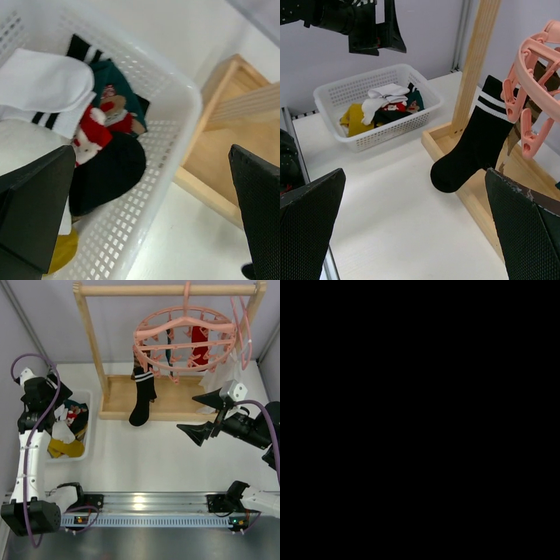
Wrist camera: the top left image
In the pointing direction, the distance still to close between the jaws and the white sock seen at [35, 90] is 0.148 meters.
Right now, the white perforated plastic basket seen at [188, 100] is 0.213 meters from the gripper tips.
To reach the white sock seen at [35, 90], the hand has to go left.
